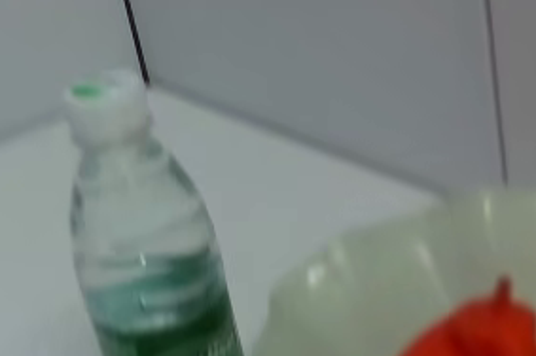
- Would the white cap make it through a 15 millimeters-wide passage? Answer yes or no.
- No
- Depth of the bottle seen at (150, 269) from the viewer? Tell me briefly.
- 450 millimeters or so.
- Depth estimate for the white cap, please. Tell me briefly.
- Approximately 427 millimeters.
